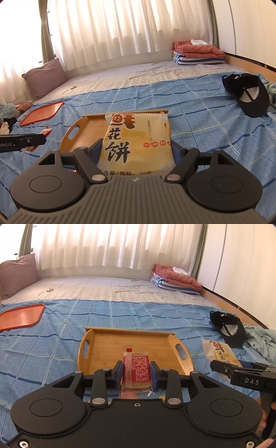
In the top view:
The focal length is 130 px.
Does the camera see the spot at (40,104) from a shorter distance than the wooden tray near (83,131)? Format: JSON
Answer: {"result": false}
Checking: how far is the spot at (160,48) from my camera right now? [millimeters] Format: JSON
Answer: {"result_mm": 1461}
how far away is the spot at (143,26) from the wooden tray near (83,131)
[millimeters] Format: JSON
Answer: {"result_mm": 1425}
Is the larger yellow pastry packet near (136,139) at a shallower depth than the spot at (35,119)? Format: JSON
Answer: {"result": true}
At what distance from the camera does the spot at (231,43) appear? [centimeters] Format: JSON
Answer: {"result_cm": 90.6}
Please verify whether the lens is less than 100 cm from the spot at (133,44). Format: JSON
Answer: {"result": false}
